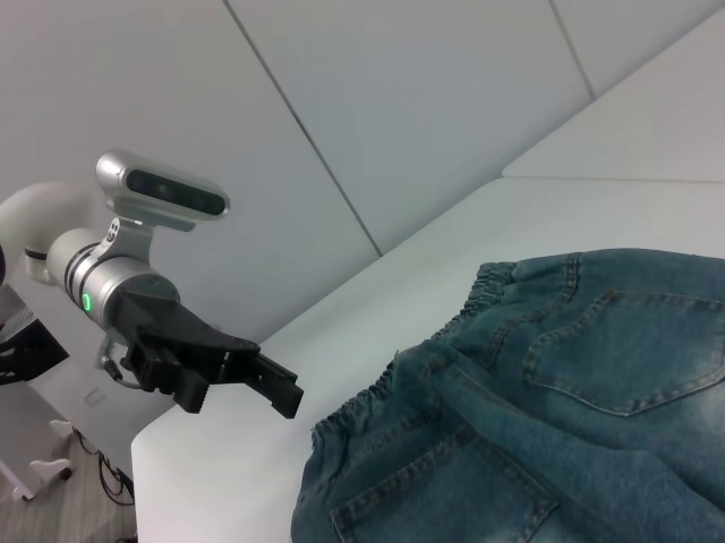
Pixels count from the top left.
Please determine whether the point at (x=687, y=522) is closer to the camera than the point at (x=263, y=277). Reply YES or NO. YES
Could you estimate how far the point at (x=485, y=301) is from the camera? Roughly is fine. About 57 cm
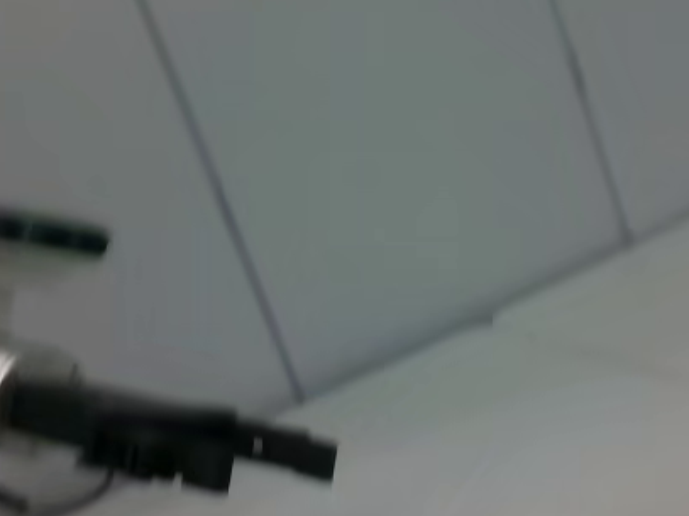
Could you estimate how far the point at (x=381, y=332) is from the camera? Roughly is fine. About 92 cm
